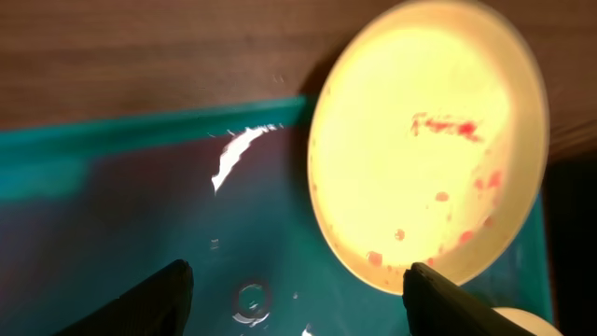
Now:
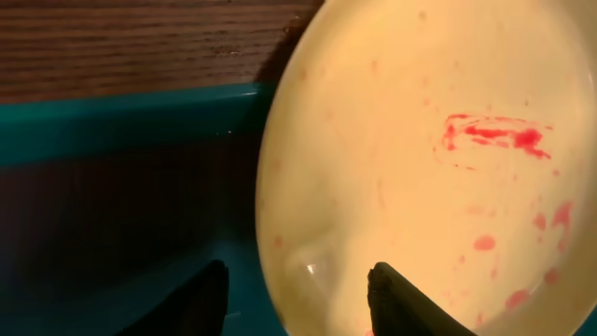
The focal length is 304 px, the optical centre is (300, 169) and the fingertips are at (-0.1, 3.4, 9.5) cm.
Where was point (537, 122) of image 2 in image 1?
[472, 118]
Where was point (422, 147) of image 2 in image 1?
[398, 135]
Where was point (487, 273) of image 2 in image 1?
[444, 217]
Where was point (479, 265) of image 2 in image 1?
[439, 212]
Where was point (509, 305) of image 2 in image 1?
[461, 241]
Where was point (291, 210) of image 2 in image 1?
[321, 168]
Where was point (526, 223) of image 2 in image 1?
[469, 185]
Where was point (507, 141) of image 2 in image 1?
[453, 130]
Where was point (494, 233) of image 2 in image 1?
[448, 190]
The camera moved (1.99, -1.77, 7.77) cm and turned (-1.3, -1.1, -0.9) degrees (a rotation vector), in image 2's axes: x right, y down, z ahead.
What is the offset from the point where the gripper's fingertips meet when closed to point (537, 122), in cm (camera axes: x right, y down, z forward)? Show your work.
In image 1: (472, 118)
Lens distortion: small
With the camera's turn undone = (472, 118) rotated by (1.3, 1.1, 0.9) degrees = (481, 113)
Disparity in x = 481 - 537 = -56 px
Pixels from centre = 481 - 300 = 181 px
Depth = (focal length * move right - pixels from centre * move ahead) / disparity = (304 * 1.99 - 181 * 7.77) / (-56) = (604.96 - 1406.37) / (-56) = -801.41 / (-56) = 14.3 cm
Right of the camera: about 11.3 cm
Down from the camera: about -2.2 cm
From the fingertips = (right, down, depth) - fingertips = (11.3, -2.2, 14.3) - (-0.1, 3.4, 9.5) = (11.4, -5.6, 4.8) cm
Would the fingertips close on that exact spot? no
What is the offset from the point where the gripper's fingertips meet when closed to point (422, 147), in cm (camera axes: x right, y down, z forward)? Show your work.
In image 1: (398, 135)
Lens distortion: small
With the camera's turn undone = (398, 135) rotated by (1.3, 1.1, 0.9) degrees = (405, 129)
Disparity in y = 129 - 147 = -18 px
Pixels from centre = 129 - 169 = -40 px
Depth = (focal length * move down - pixels from centre * move ahead) / disparity = (304 * (-1.77) - (-40) * 7.77) / (-18) = (-538.08 - (-310.8)) / (-18) = -227.28 / (-18) = 12.6 cm
Right of the camera = (x - centre x) * depth / focal length = (422 - 300) * 12.6 / 304 = 5.1 cm
Down from the camera = (y - centre y) * depth / focal length = (147 - 169) * 12.6 / 304 = -0.9 cm
From the fingertips = (right, down, depth) - fingertips = (5.1, -0.9, 12.6) - (-0.1, 3.4, 9.5) = (5.2, -4.3, 3.1) cm
Would the fingertips close on that exact spot? no
